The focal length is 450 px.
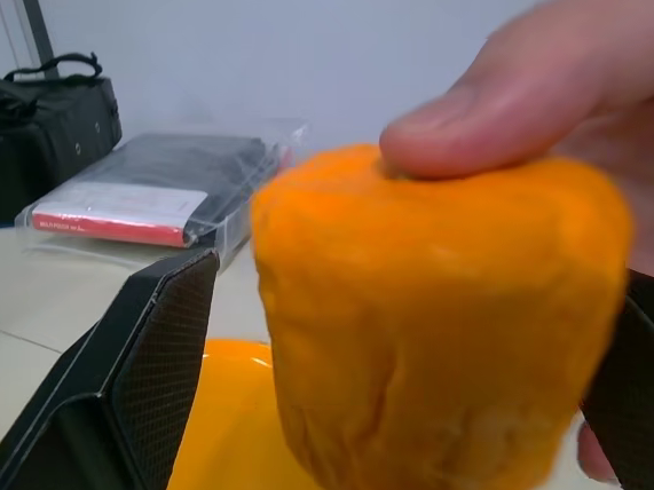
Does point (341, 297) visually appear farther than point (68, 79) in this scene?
No

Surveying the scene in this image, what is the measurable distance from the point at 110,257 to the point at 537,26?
1.462 ft

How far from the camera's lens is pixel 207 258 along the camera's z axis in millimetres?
91

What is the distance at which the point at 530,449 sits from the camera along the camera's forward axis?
7.6 cm

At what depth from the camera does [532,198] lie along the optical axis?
0.213 feet

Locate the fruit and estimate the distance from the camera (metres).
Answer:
[440, 332], 0.063 metres

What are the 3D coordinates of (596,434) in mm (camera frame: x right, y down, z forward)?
(45, 32, 78)

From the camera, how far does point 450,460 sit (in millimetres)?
75

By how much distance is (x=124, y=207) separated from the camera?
1.406 ft

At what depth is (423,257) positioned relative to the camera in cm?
6.1

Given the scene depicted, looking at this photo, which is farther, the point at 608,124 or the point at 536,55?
the point at 608,124

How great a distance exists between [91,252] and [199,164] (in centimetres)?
16.3

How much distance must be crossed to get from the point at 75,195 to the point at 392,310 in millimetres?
475

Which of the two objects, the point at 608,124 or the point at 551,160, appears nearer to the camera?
the point at 551,160

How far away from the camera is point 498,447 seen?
0.243ft

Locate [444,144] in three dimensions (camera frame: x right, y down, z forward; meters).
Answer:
(0.017, -0.015, 0.068)

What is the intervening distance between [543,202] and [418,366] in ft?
0.10

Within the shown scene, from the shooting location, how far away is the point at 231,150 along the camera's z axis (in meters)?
0.58
